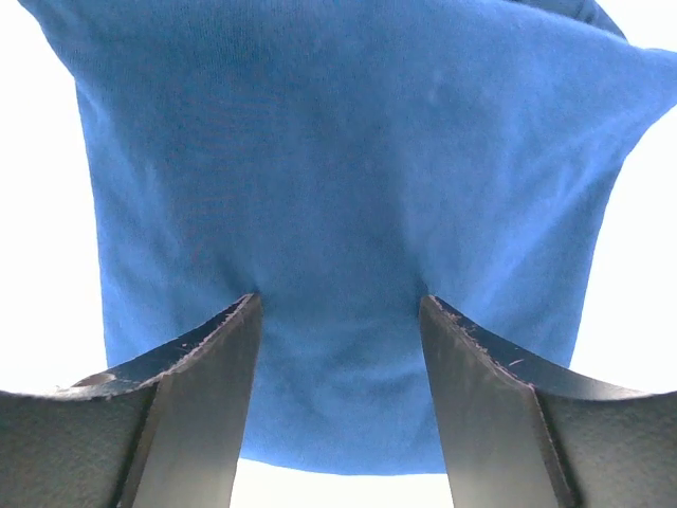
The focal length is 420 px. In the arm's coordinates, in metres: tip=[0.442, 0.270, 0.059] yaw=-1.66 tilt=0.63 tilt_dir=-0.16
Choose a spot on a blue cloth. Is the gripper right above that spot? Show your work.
Blue cloth: at (349, 159)
Spot straight below the gripper: (339, 301)
Gap right in the picture ≈ 0.004 m
Gap up in the picture ≈ 0.051 m
Picture right, in the arm's axes = (cos(yaw), sin(yaw)) = (cos(-1.66), sin(-1.66)) = (-0.089, -0.996)
Picture up, in the arm's axes = (-sin(yaw), cos(yaw)) = (0.996, -0.089)
Move = gap right · picture right + gap up · picture up = 0.004 · (-0.089, -0.996) + 0.051 · (0.996, -0.089) = (0.050, -0.009) m
Target = tip + move = (0.442, 0.270) + (0.050, -0.009) = (0.492, 0.261) m
Distance to move = √(0.050² + (-0.009)²) = 0.051 m
Lined up (within 0.02 m)? 0.051 ≥ 0.02, so no
